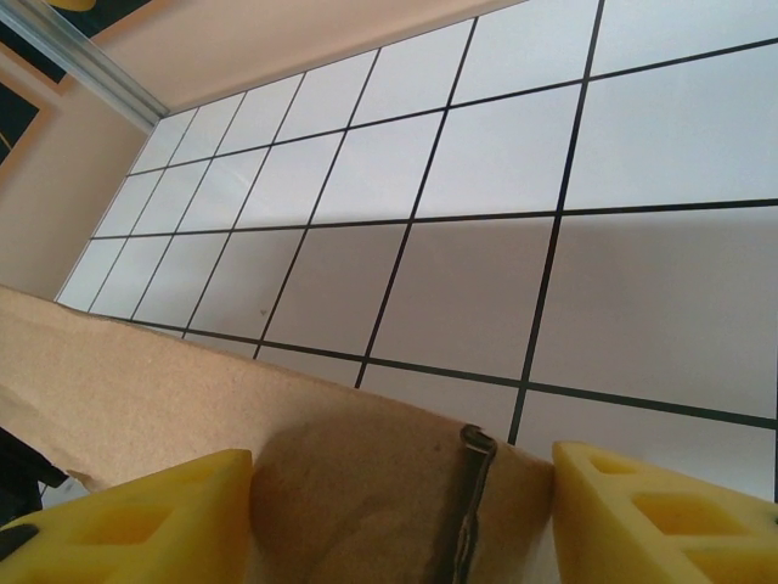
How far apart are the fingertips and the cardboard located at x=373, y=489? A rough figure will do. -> around 14 mm
